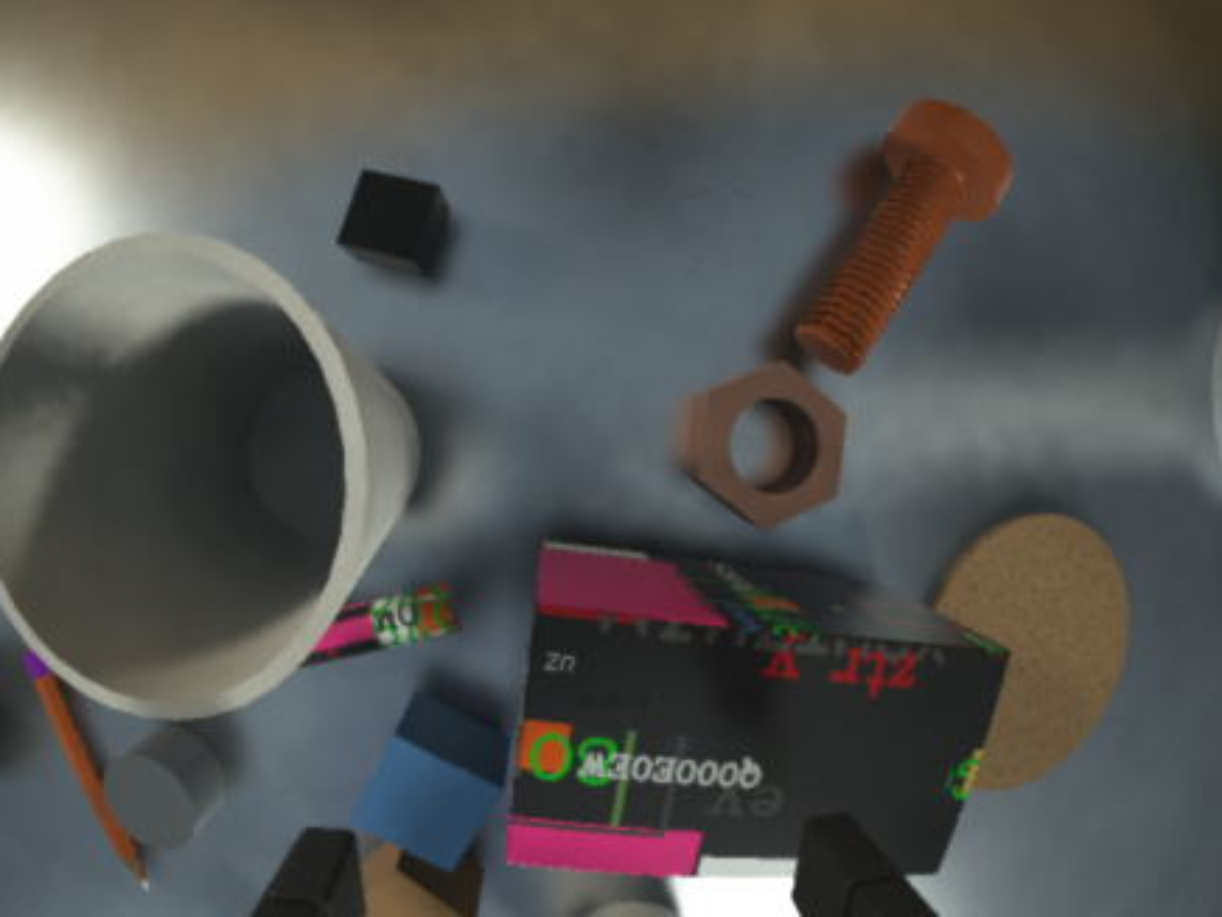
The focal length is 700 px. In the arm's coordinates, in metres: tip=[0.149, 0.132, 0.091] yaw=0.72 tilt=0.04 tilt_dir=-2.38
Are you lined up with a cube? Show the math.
Cube: pixel (433, 783)
Spot straight below the gripper: (580, 819)
Error right in the picture ≈ -0.037 m
Error up in the picture ≈ -0.014 m, ignoring height (the point only appears above the landing spot because of the viewpoint)
Picture right, in the arm's axes = (cos(yaw), sin(yaw)) = (cos(0.72), sin(0.72)) = (0.752, 0.659)
Picture up, in the arm's axes = (-sin(yaw), cos(yaw)) = (-0.659, 0.752)
Move = error right × picture right + error up × picture up = -0.037 × (0.752, 0.659) + (-0.014) × (-0.659, 0.752) = (-0.019, -0.035) m
New position = tip + move = (0.149, 0.132) + (-0.019, -0.035) = (0.130, 0.097) m
Length of the move = √((-0.019)² + (-0.035)²) = 0.040 m
Lined up (within 0.02 m)? 0.040 ≥ 0.02, so no
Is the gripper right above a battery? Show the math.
Battery: pixel (388, 623)
Spot straight below the gripper: (580, 819)
Error right in the picture ≈ -0.051 m
Error up in the picture ≈ 0.025 m
Picture right, in the arm's axes = (cos(yaw), sin(yaw)) = (cos(0.72), sin(0.72)) = (0.752, 0.659)
Picture up, in the arm's axes = (-sin(yaw), cos(yaw)) = (-0.659, 0.752)
Move = error right × picture right + error up × picture up = -0.051 × (0.752, 0.659) + 0.025 × (-0.659, 0.752) = (-0.055, -0.015) m
New position = tip + move = (0.149, 0.132) + (-0.055, -0.015) = (0.094, 0.117) m
Length of the move = √((-0.055)² + (-0.015)²) = 0.057 m
Lined up (within 0.02 m)? 0.057 ≥ 0.02, so no
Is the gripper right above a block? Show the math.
Block: pixel (419, 904)
Spot straight below the gripper: (580, 819)
Error right in the picture ≈ -0.044 m
Error up in the picture ≈ -0.057 m
Picture right, in the arm's axes = (cos(yaw), sin(yaw)) = (cos(0.72), sin(0.72)) = (0.752, 0.659)
Picture up, in the arm's axes = (-sin(yaw), cos(yaw)) = (-0.659, 0.752)
Move = error right × picture right + error up × picture up = -0.044 × (0.752, 0.659) + (-0.057) × (-0.659, 0.752) = (0.004, -0.072) m
New position = tip + move = (0.149, 0.132) + (0.004, -0.072) = (0.153, 0.060) m
Length of the move = √(0.004² + (-0.072)²) = 0.072 m
Lined up (within 0.02 m)? 0.072 ≥ 0.02, so no
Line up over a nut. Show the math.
Nut: pixel (808, 444)
Spot straight below the gripper: (580, 819)
Error right in the picture ≈ 0.064 m
Error up in the picture ≈ 0.074 m
Picture right, in the arm's axes = (cos(yaw), sin(yaw)) = (cos(0.72), sin(0.72)) = (0.752, 0.659)
Picture up, in the arm's axes = (-sin(yaw), cos(yaw)) = (-0.659, 0.752)
Move = error right × picture right + error up × picture up = 0.064 × (0.752, 0.659) + 0.074 × (-0.659, 0.752) = (-0.001, 0.098) m
New position = tip + move = (0.149, 0.132) + (-0.001, 0.098) = (0.148, 0.230) m
Length of the move = √((-0.001)² + 0.098²) = 0.098 m
Lined up before moving (within 0.02 m)? 0.098 ≥ 0.02, so no
